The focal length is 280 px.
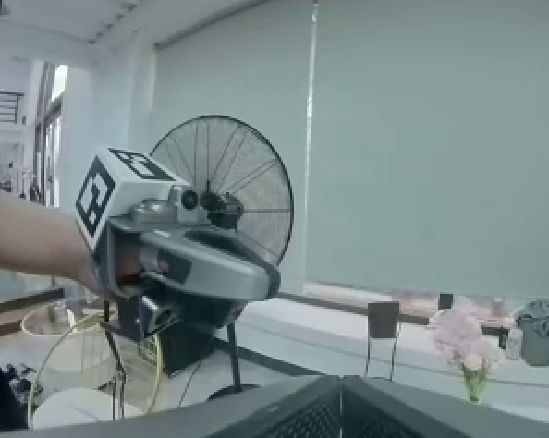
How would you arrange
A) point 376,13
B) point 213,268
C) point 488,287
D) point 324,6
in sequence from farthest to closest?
point 324,6
point 376,13
point 488,287
point 213,268

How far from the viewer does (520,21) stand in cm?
92.1

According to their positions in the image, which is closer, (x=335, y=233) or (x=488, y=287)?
(x=488, y=287)

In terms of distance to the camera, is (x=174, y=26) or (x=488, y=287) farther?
(x=174, y=26)

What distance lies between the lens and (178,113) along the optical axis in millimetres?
2305

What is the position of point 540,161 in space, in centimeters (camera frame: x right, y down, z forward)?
(124.7, -31.2, 94.8)

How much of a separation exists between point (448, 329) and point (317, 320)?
2.446ft

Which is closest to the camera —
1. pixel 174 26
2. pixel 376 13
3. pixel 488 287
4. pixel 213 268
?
pixel 213 268

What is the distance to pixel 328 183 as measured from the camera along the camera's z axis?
1567mm

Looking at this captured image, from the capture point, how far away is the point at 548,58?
0.87 m

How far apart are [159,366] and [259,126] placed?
149.8 cm

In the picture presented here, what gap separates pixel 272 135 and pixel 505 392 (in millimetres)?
1947

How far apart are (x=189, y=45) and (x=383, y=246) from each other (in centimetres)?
224.0

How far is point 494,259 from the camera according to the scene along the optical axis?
1099 millimetres

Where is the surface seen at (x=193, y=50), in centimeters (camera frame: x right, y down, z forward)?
(-71.9, -137.6, 219.6)

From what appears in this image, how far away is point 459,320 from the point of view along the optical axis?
1.16 meters

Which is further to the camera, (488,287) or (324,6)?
(324,6)

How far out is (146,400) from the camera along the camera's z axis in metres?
1.42

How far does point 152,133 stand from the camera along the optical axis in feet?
8.30

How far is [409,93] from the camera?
128.6 centimetres

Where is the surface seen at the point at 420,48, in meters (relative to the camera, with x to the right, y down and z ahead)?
(0.723, -0.932, 1.234)

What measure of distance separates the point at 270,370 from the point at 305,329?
1.457 feet

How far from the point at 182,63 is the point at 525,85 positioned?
2.48m
